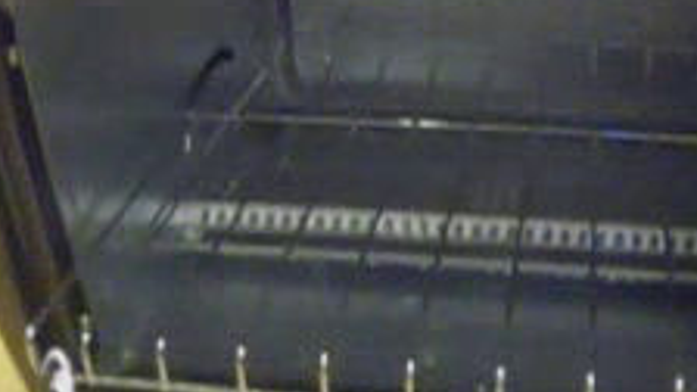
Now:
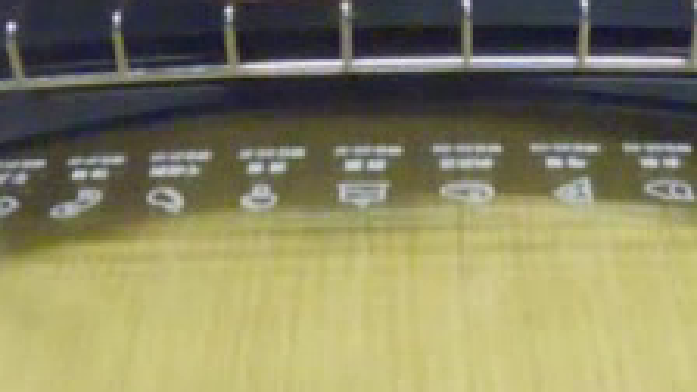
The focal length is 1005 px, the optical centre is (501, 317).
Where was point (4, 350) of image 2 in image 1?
out of view
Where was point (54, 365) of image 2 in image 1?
out of view
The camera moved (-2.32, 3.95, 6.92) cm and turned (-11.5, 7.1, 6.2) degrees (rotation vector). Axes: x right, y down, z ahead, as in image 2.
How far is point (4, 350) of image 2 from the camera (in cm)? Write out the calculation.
Match in image 1: out of view, so can't triangulate
Estimated depth ≈ 19.6 cm
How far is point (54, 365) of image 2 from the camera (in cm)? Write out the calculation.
Match in image 1: out of view, so can't triangulate
Estimated depth ≈ 19.4 cm
